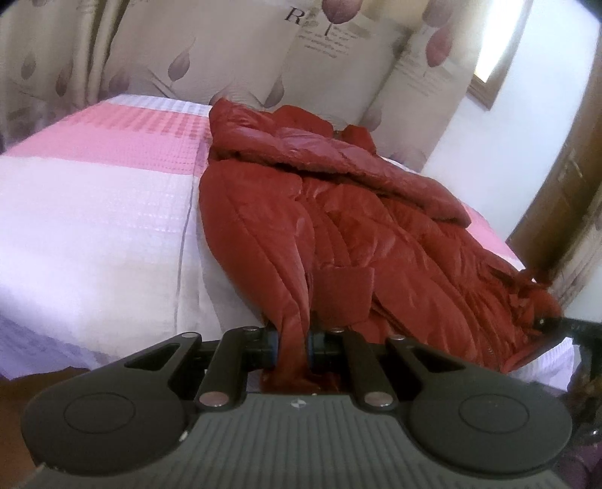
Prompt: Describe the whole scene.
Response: A dark red, puffy garment lies on a bed with a pink, white and purple cover. A black gripper in the foreground holds its near edge, and another dark gripper is at its right side. Behind the bed are beige fabric with a leaf pattern, a white wall and a brown door.

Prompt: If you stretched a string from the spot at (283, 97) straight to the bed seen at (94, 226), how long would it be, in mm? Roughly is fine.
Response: I get 563 millimetres.

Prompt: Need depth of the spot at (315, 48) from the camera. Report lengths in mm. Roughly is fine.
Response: Maybe 534 millimetres.

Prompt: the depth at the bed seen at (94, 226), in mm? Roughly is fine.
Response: Depth: 213 millimetres.

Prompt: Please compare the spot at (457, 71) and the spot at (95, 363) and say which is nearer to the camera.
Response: The spot at (95, 363) is in front.

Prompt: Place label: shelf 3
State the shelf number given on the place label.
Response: The label gives shelf 3.

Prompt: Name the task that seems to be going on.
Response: Handling or folding a red garment

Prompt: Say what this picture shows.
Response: A black gripper holds the edge of a dark red garment that is spread over a bed, with another gripper holding it on the right.

